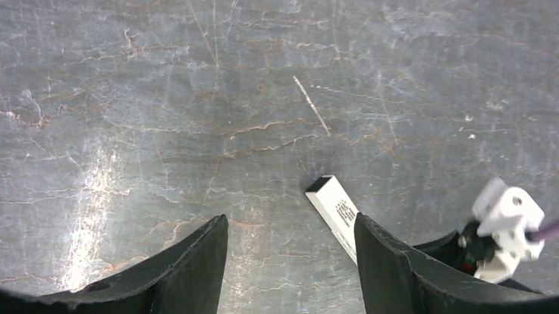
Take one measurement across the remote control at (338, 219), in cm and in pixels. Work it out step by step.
True span: about 3.4 cm
Endpoints: (329, 227), (356, 207)
Span in pixels = sqrt((356 - 329)^2 + (227 - 207)^2) = 34 px
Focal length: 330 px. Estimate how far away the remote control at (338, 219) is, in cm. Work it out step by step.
Depth = focal length * true span / span in pixels = 330 * 3.4 / 34 = 33.0 cm
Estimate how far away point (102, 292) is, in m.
0.067
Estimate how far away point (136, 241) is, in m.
0.282
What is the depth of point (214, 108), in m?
0.297
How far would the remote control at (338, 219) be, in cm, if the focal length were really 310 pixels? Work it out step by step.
Depth = focal length * true span / span in pixels = 310 * 3.4 / 34 = 31.0 cm
